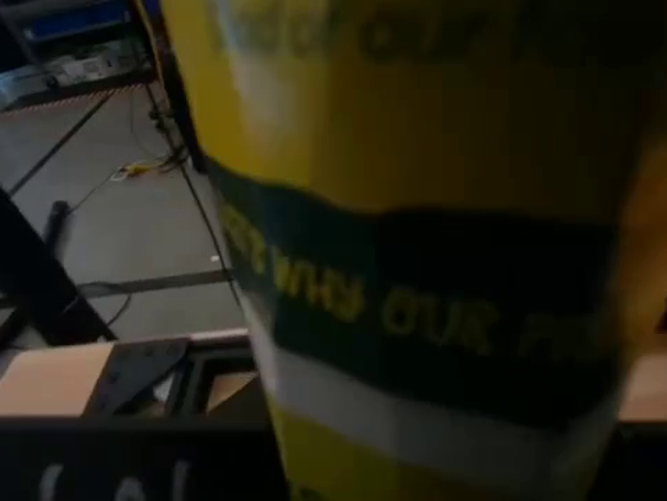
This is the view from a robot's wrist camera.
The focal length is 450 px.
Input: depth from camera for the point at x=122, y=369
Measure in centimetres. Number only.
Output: 32.7
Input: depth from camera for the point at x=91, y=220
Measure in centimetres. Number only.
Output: 222.9
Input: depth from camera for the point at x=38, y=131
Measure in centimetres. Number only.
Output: 333.4
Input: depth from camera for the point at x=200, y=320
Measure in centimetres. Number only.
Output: 159.5
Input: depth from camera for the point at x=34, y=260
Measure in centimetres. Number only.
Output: 106.1
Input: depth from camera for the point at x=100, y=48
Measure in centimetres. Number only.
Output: 370.1
